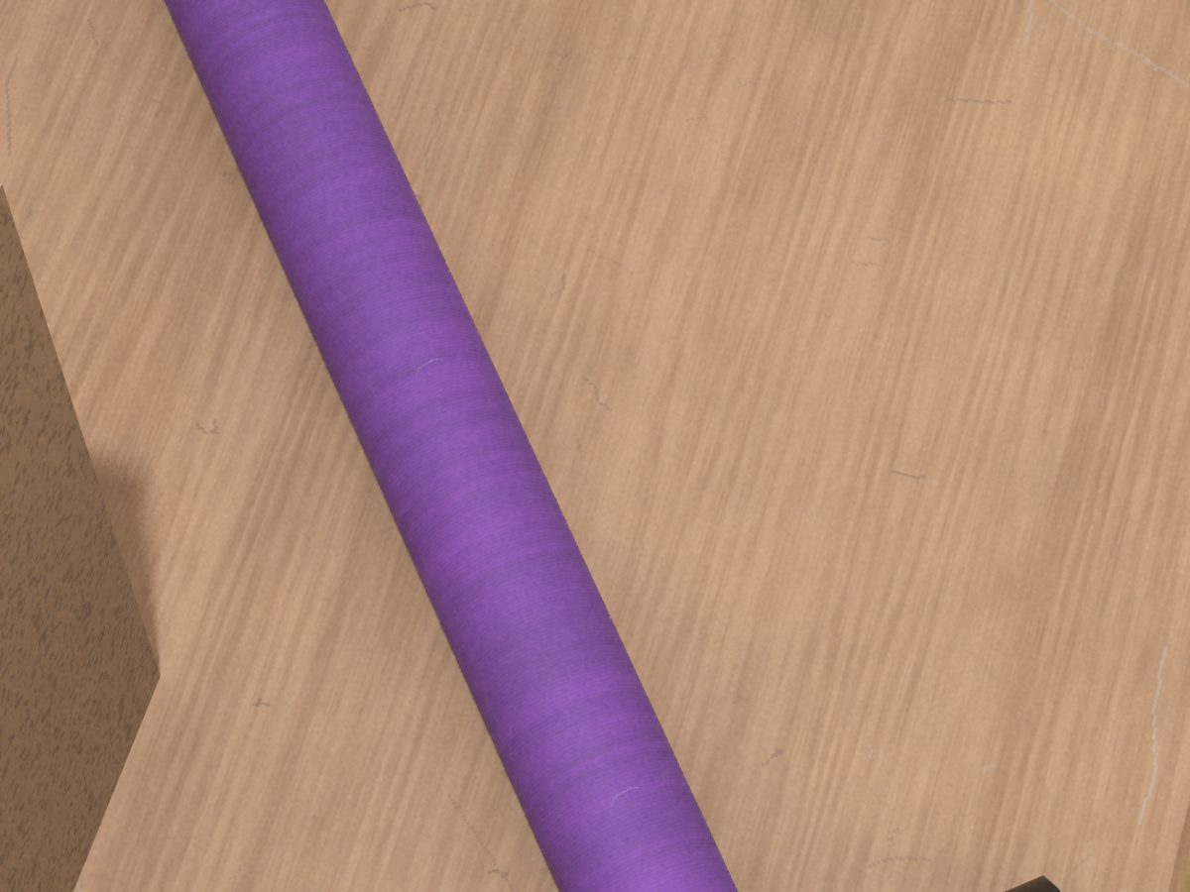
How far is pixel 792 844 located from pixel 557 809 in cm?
4.3

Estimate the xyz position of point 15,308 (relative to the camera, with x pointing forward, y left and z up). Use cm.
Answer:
(42.0, 7.0, 1.7)

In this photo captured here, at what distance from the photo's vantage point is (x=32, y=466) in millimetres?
448

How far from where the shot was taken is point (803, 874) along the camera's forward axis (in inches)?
21.42

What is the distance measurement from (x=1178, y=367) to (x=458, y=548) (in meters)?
0.13

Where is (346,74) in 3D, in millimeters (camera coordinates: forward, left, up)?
(576, 41, 62)

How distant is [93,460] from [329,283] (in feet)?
0.17

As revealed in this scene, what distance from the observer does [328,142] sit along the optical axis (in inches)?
22.28

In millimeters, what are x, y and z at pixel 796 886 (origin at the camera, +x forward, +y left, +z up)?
(543, -32, -69)

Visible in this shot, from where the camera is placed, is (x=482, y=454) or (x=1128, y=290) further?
(x=1128, y=290)

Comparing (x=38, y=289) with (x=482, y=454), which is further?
(x=38, y=289)

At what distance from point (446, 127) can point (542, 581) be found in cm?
9.8

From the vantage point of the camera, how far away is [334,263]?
55.9 cm

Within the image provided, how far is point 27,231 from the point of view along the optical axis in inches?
23.13

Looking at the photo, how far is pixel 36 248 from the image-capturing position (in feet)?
1.92

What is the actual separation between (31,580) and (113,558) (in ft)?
0.13

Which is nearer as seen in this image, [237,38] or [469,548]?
[469,548]

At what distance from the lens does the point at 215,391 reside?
0.58 meters

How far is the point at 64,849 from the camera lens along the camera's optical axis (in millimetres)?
528

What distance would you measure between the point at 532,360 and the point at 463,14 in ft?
0.22

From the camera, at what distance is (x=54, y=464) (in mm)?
458
